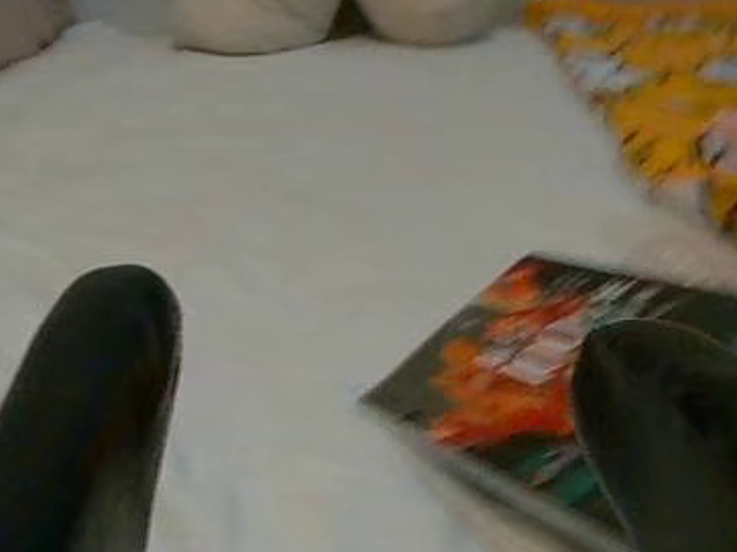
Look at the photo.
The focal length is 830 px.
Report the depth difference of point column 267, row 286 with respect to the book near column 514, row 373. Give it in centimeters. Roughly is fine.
Point column 267, row 286 sits 15 cm further back.
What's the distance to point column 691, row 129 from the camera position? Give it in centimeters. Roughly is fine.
Estimated at 78 cm.
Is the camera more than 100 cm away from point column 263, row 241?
no
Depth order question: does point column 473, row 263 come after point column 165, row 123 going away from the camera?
no
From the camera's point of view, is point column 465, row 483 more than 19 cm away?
yes
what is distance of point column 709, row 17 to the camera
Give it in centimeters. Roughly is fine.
120 cm, roughly.
